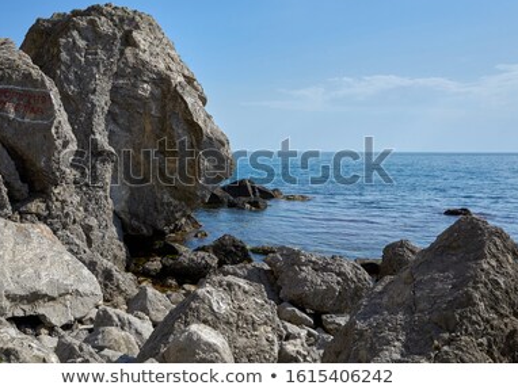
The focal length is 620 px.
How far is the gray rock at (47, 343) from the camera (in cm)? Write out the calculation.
Edge pixels: (36, 338), (57, 342)
Actual span ≈ 26.6 cm
Span in the image = √((57 - 36)² + (342 - 338)²) = 21 px
Depth = focal length · actual span / span in the image = 620 · 26.6 / 21 = 785.3 cm
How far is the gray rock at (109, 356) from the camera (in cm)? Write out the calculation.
Edge pixels: (97, 352), (120, 358)
Actual span ≈ 23.9 cm
Span in the image = √((120 - 97)² + (358 - 352)²) = 24 px
Depth = focal length · actual span / span in the image = 620 · 23.9 / 24 = 617.4 cm
